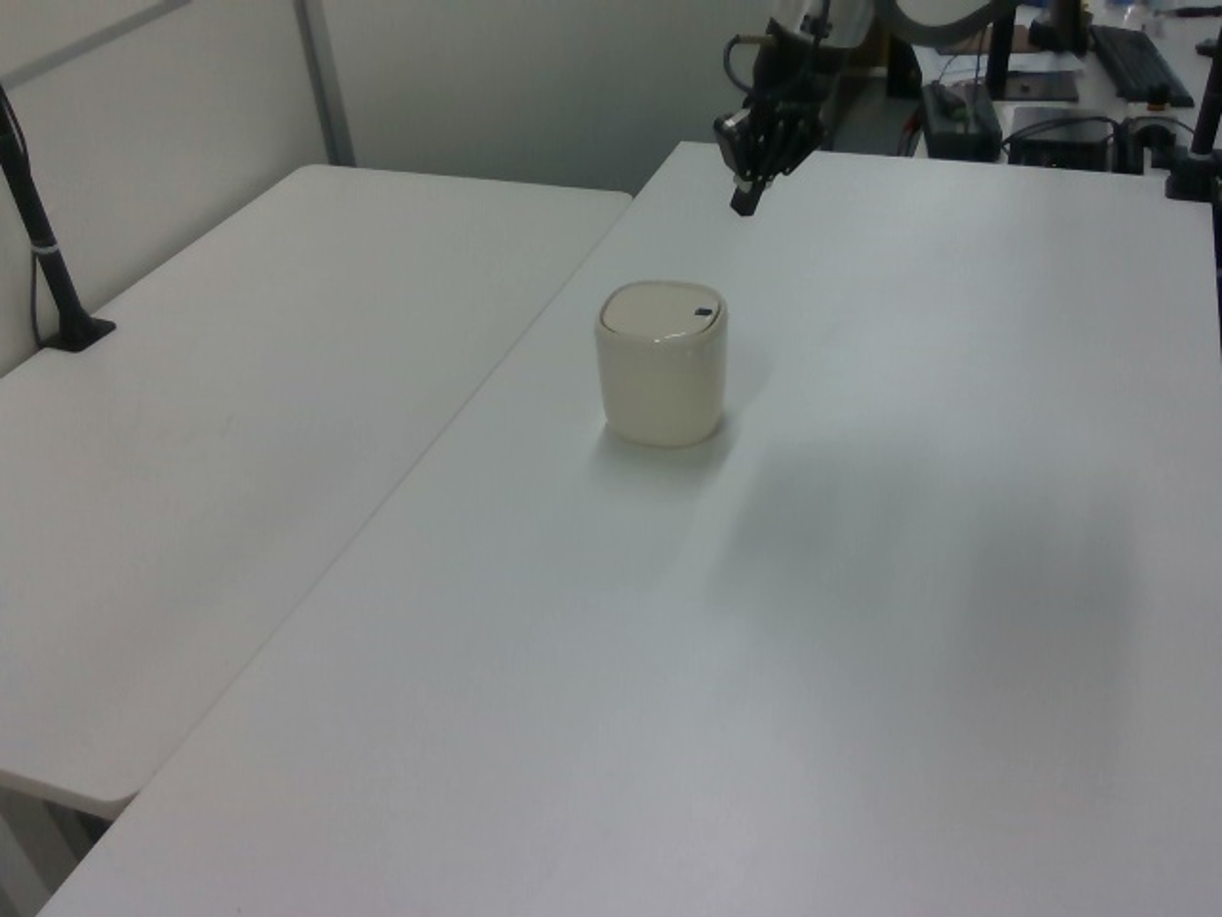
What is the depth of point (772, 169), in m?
1.074
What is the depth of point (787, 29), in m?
0.961
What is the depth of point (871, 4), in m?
0.950
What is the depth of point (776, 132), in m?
1.031
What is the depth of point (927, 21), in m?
0.836
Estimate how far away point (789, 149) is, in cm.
106.1
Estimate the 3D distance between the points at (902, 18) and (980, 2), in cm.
5.5
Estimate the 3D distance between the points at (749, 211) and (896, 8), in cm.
28.5
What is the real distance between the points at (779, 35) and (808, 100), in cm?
6.0
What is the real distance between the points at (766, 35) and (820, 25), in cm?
5.9
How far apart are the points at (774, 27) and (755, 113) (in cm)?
7.2
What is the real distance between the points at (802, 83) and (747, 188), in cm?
12.1
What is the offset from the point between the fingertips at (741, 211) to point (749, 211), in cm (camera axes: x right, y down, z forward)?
0.6, 0.2, -1.0
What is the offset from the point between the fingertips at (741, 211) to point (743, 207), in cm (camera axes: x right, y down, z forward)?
0.0, -0.1, -1.3
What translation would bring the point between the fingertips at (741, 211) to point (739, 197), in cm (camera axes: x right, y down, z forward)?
-0.4, -0.8, -2.1
